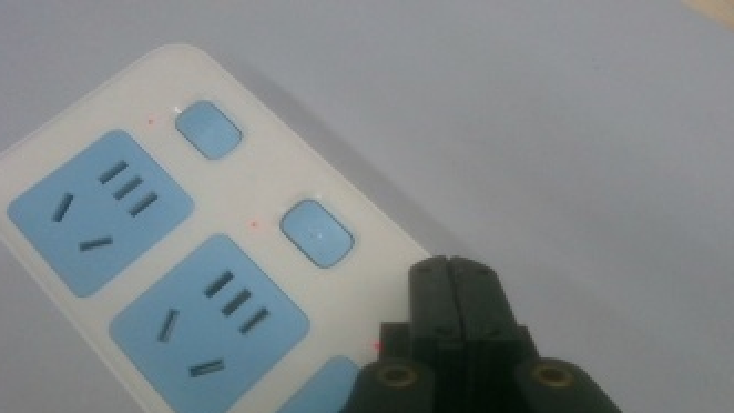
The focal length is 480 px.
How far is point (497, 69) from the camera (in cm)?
17.1
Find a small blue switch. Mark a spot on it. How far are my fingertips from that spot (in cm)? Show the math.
Where the fingertips would meet: at (443, 294), depth ≈ 11.2 cm
Small blue switch: at (211, 132), depth ≈ 12.7 cm
Forward = object depth - fingertip depth = 12.7 - 11.2 = 1.5 cm
Right of the fingertips ≈ -6.0 cm
Down from the fingertips ≈ -4.2 cm
Distance = √(forward² + right² + down²) = √(1.5² + (-6.0)² + (-4.2)²) = 7.5 cm
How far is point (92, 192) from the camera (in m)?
0.12
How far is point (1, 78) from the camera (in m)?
0.16
